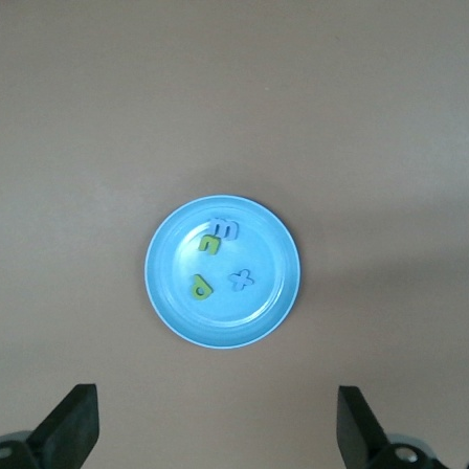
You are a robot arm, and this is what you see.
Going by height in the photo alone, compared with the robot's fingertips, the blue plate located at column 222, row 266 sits higher.
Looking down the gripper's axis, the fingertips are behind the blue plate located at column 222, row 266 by 38.2 centimeters.
